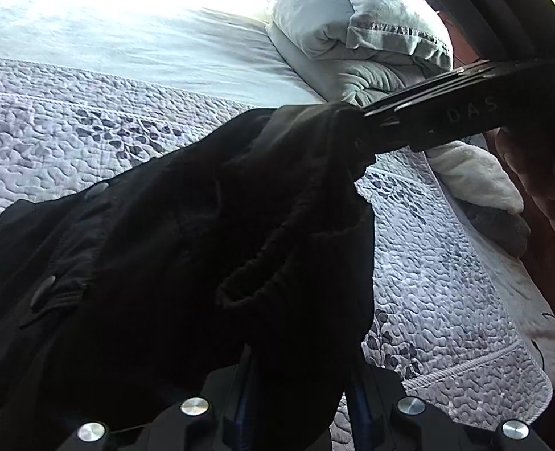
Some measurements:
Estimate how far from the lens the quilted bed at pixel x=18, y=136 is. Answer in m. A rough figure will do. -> It's about 0.38 meters away.
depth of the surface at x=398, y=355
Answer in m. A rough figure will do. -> It's roughly 0.45 meters from the lens.
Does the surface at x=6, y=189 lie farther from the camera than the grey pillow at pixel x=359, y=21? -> no
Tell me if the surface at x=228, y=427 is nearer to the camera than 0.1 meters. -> yes
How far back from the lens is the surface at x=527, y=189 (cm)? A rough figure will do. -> The surface at x=527, y=189 sits about 16 centimeters away.
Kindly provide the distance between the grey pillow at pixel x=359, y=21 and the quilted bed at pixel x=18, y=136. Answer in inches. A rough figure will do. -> Around 36 inches.
